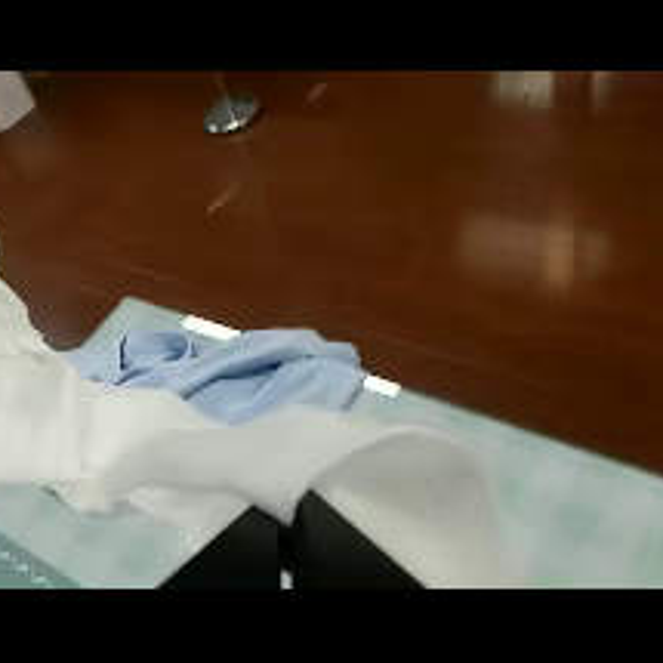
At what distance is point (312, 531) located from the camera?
160 mm

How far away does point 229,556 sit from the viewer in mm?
141

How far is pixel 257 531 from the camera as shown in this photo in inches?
6.18

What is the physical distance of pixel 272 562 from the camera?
0.150 m
